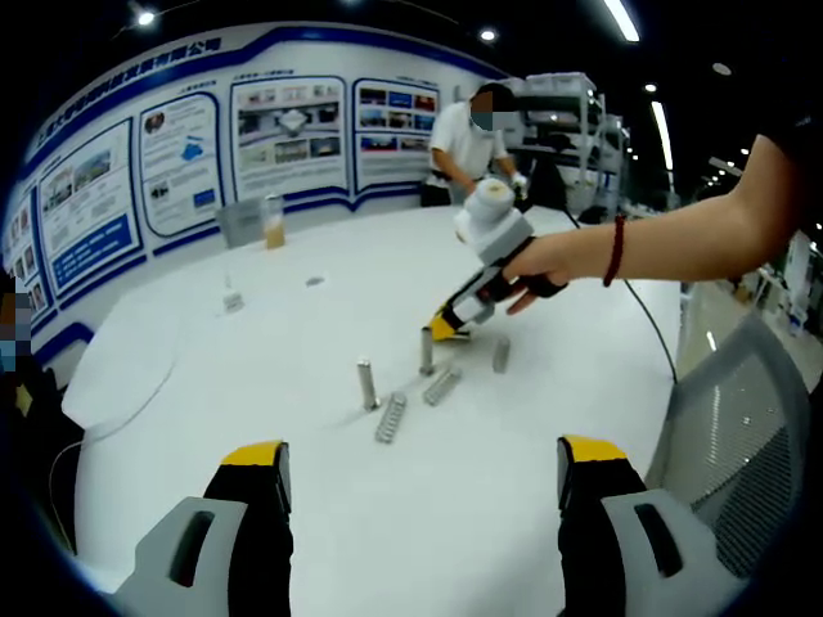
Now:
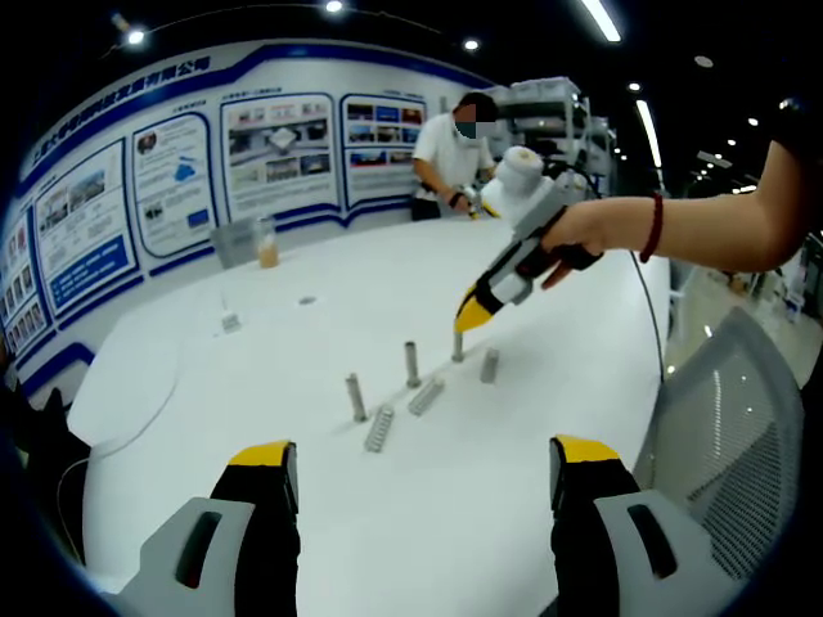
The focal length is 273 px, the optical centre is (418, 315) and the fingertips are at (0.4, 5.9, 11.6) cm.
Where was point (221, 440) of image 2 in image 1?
[220, 427]
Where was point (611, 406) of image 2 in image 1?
[624, 405]
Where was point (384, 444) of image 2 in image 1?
[395, 435]
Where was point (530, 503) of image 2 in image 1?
[537, 498]
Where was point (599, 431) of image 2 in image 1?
[612, 429]
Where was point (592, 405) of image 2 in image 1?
[605, 403]
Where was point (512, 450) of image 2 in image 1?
[523, 446]
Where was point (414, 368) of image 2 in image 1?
[429, 355]
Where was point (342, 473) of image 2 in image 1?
[350, 465]
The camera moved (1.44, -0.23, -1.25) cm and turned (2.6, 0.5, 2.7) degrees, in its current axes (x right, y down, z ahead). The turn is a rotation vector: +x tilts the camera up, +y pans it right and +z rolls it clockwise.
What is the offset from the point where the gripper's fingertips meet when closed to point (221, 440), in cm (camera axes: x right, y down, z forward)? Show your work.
Match in image 1: (220, 427)
Lens distortion: too large to triangulate
Depth ≈ 22.5 cm
Right of the camera ≈ -22.2 cm
Down from the camera ≈ 14.1 cm
Offset = (right, down, depth) - fingertips = (-22.2, 14.1, 22.5) - (0.4, 5.9, 11.6) = (-22.6, 8.2, 10.9) cm
Would closing now pinch that exact spot? no
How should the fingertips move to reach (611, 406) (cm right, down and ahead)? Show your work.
Match in image 1: (624, 405)
Lens distortion: too large to triangulate
Depth ≈ 24.5 cm
Right of the camera ≈ 22.3 cm
Down from the camera ≈ 10.6 cm
Offset = (right, down, depth) - fingertips = (22.3, 10.6, 24.5) - (0.4, 5.9, 11.6) = (21.9, 4.7, 12.9) cm
Would closing now pinch that exact spot? no
